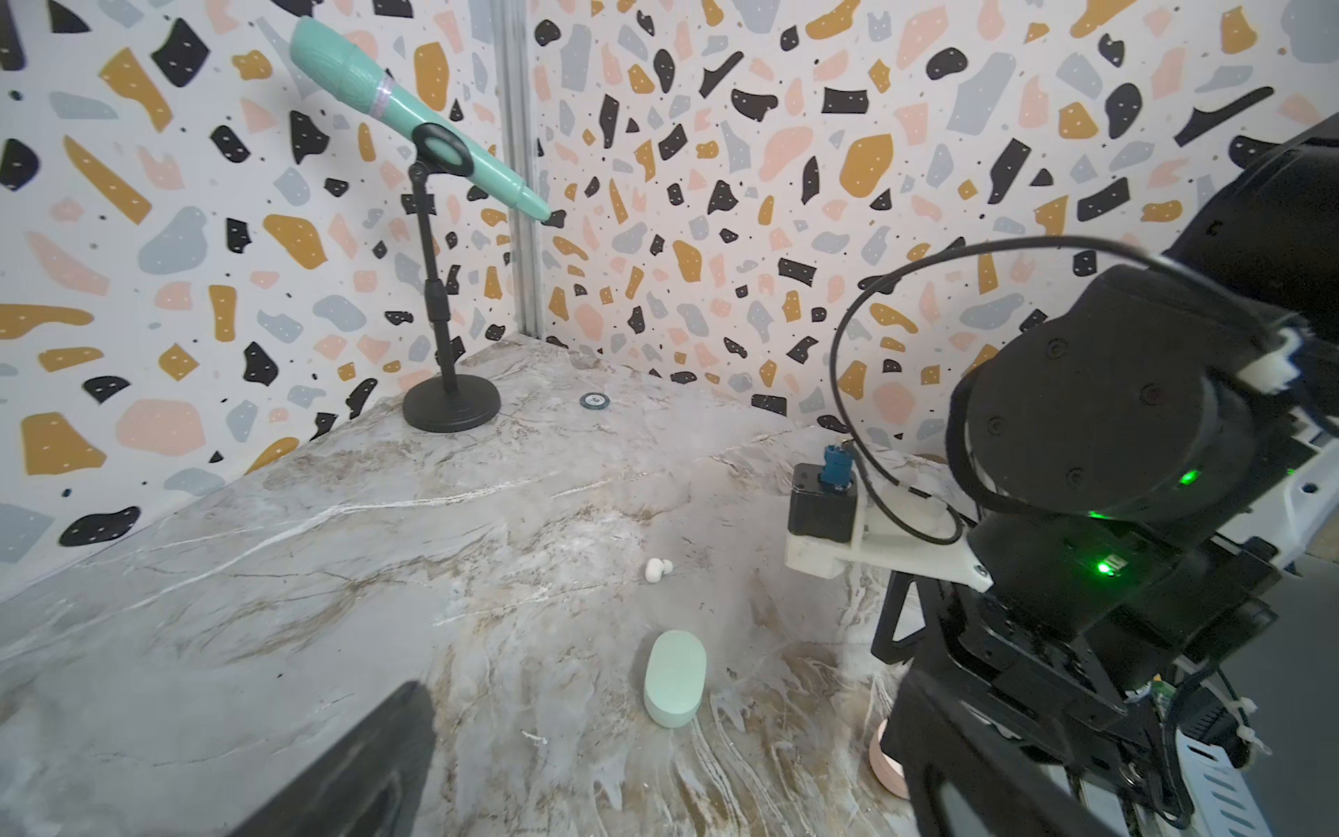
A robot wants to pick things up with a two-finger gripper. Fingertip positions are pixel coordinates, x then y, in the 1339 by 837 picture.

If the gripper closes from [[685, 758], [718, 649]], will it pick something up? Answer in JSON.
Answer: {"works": false, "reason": "slips"}

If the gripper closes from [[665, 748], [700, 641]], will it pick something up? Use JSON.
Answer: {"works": true}

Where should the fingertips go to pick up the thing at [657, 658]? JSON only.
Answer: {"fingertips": [[632, 674], [714, 695]]}

